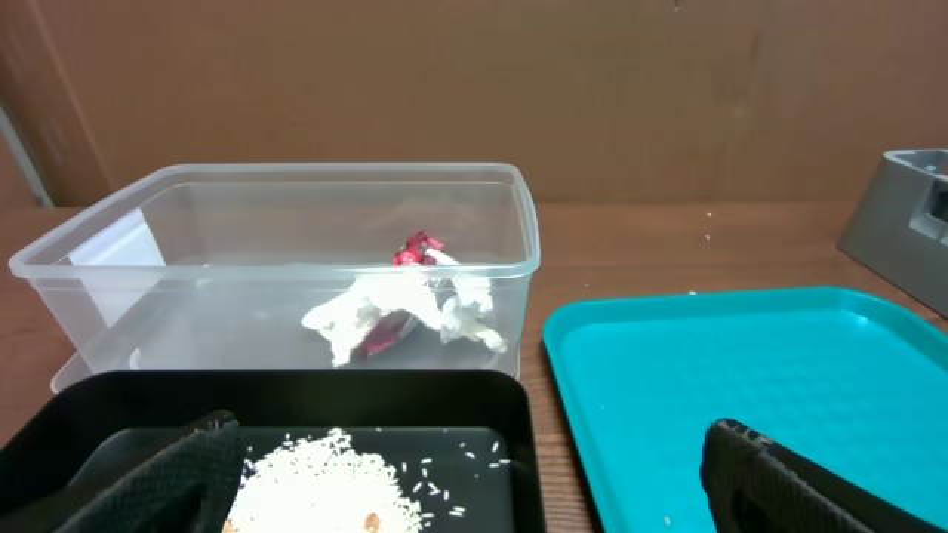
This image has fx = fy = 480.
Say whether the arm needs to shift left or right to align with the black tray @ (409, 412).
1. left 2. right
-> 1.
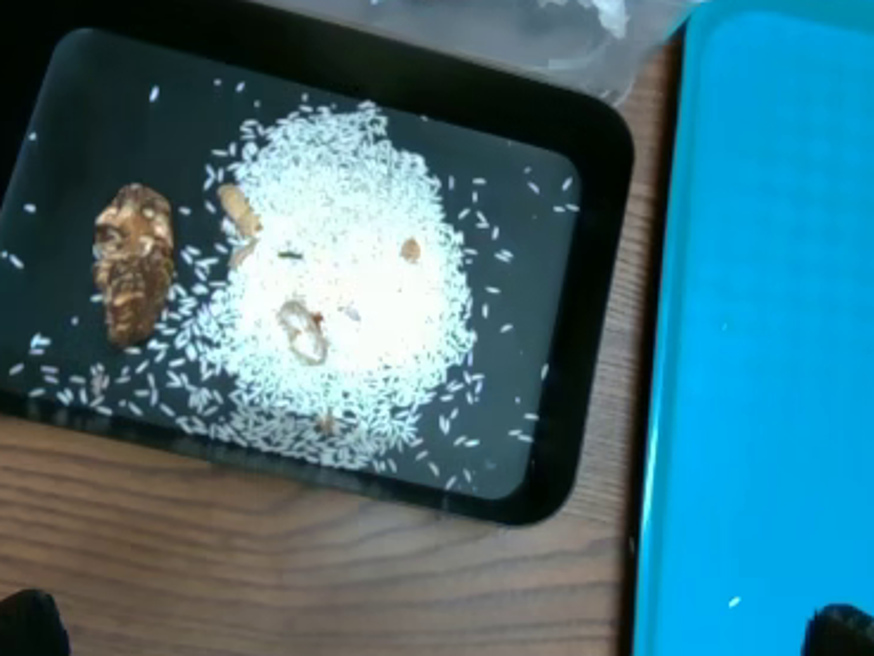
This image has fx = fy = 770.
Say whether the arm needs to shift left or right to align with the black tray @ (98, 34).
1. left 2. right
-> 1.
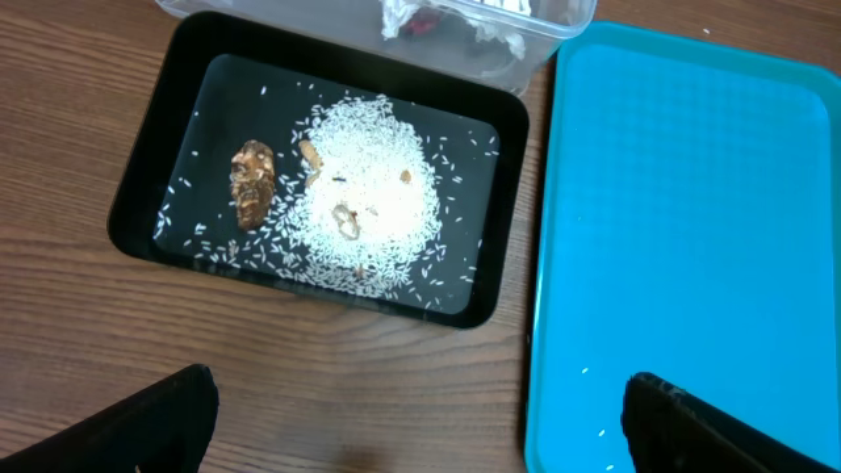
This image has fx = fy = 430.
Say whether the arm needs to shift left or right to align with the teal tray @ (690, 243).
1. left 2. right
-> 2.
